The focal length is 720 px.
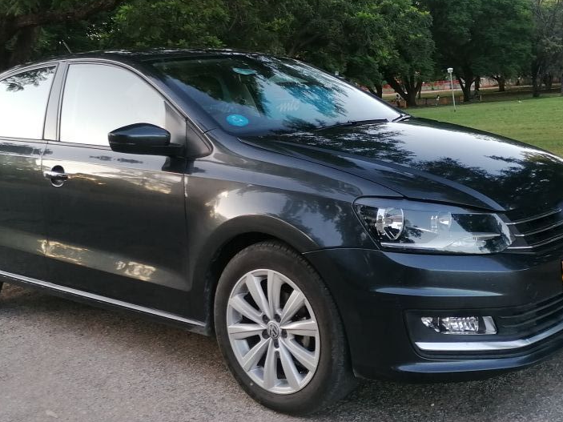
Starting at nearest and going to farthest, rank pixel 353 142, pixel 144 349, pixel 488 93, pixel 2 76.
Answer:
pixel 353 142, pixel 144 349, pixel 2 76, pixel 488 93

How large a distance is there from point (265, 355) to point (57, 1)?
590cm

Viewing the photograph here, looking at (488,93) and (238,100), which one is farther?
(488,93)

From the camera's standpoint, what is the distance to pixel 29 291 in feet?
19.2

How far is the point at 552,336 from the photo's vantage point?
3039 mm

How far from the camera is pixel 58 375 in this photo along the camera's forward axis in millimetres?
4019

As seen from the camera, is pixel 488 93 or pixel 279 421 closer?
pixel 279 421

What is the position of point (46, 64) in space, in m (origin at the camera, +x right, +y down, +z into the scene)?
(-1.55, -0.97, 4.75)

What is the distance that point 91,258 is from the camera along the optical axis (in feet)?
13.5

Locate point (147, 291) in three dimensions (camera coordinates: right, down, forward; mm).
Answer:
(-715, 428, 3849)

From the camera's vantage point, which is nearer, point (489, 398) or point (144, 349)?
point (489, 398)

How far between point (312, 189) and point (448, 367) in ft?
3.09

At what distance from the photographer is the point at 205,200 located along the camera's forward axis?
3.51m

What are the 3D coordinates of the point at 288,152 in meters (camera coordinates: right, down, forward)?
(0.03, -0.28, 3.40)

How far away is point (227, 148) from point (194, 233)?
45 centimetres

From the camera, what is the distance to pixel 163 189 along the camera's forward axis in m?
3.68

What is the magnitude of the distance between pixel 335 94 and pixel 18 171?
2.05 m

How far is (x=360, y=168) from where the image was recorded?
3.19 metres

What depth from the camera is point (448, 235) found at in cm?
295

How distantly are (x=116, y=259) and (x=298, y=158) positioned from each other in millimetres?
1286

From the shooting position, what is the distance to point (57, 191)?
13.9 ft

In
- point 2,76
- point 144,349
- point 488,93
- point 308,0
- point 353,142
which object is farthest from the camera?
point 488,93

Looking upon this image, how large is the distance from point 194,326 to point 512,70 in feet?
207
